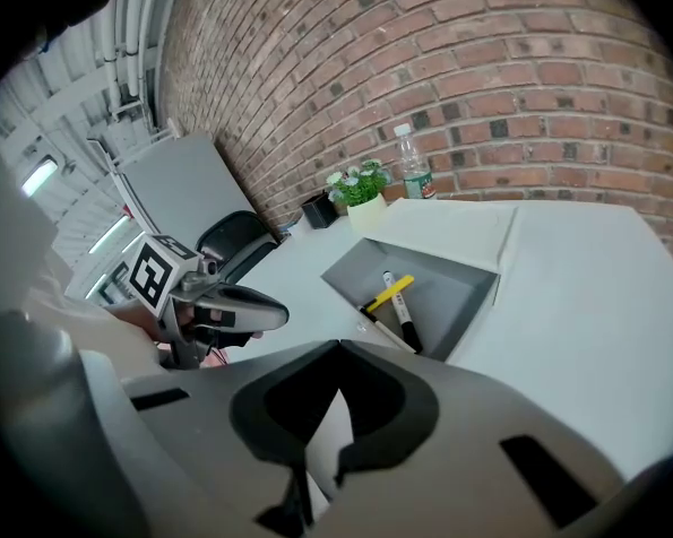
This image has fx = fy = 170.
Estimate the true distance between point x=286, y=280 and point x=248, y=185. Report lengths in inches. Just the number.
32.8
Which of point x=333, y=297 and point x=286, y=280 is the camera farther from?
point x=286, y=280
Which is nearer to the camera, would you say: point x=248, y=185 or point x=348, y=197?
point x=348, y=197
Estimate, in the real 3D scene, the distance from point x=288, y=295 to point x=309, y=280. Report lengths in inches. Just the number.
2.5
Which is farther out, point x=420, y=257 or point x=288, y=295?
point x=288, y=295
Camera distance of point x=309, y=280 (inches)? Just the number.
16.9
